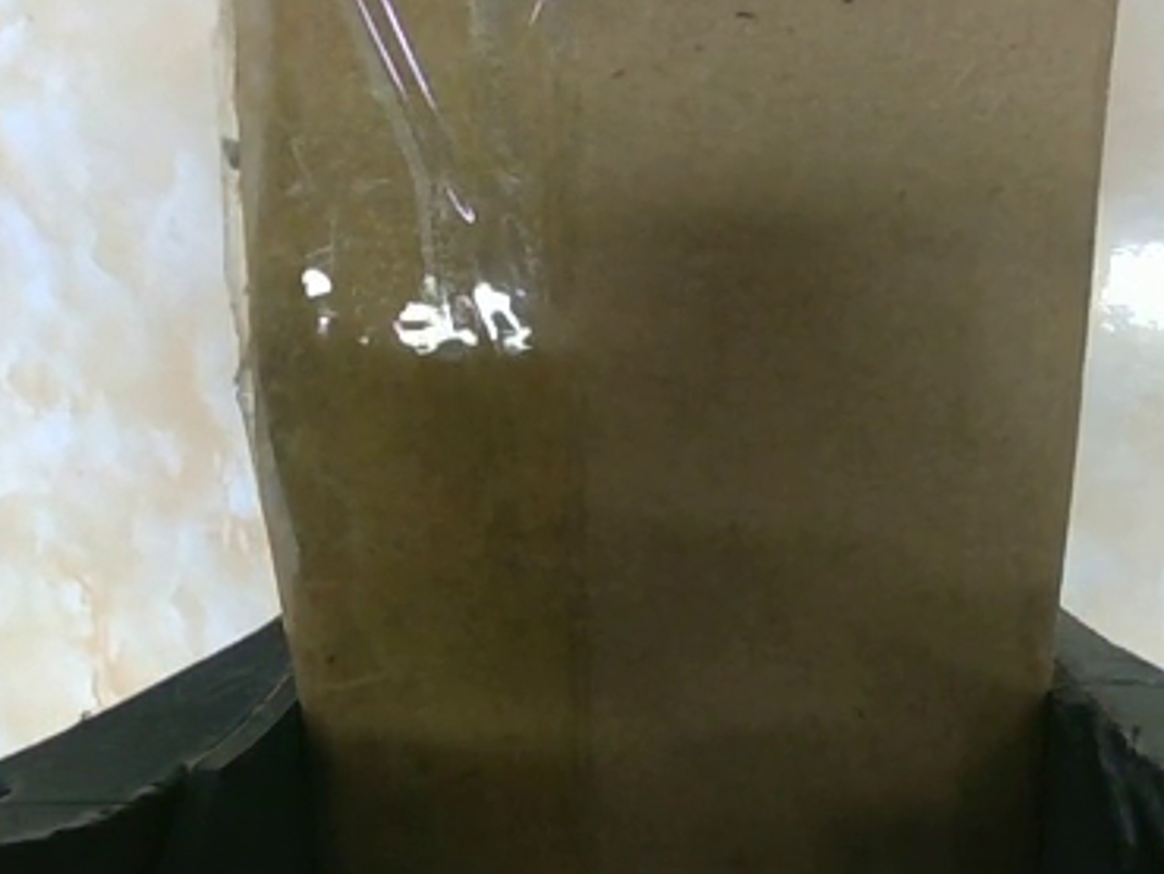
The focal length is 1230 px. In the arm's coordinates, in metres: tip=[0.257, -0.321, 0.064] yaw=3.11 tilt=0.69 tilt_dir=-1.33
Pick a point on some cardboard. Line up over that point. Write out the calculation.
Cardboard: at (668, 180)
Spot straight below the gripper: (681, 568)
Error right in the image ≈ 0.012 m
Error up in the image ≈ 0.048 m
Image right, in the arm's axes = (cos(yaw), sin(yaw)) = (cos(3.11), sin(3.11)) = (-1.000, 0.032)
Image up, in the arm's axes = (-sin(yaw), cos(yaw)) = (-0.032, -1.000)
Move = error right × image right + error up × image up = 0.012 × (-1.000, 0.032) + 0.048 × (-0.032, -1.000) = (-0.014, -0.048) m
New position = tip + move = (0.257, -0.321) + (-0.014, -0.048) = (0.243, -0.369) m
Distance to move = √((-0.014)² + (-0.048)²) = 0.050 m
Lined up to begin with (within 0.02 m)? 0.050 ≥ 0.02, so no
